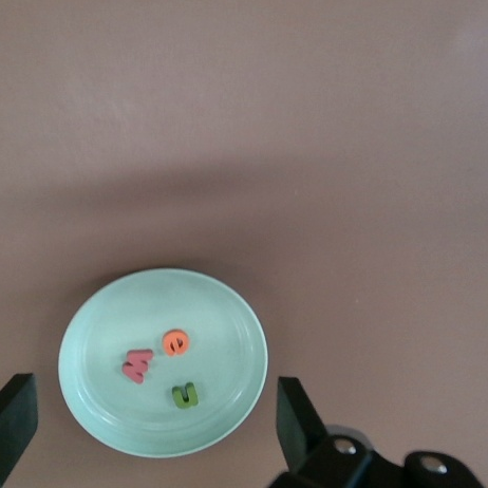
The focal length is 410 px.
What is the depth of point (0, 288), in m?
0.382
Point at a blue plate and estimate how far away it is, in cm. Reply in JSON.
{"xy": [136, 418], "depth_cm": 41.6}
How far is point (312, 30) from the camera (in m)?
0.355
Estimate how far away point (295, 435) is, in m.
0.122
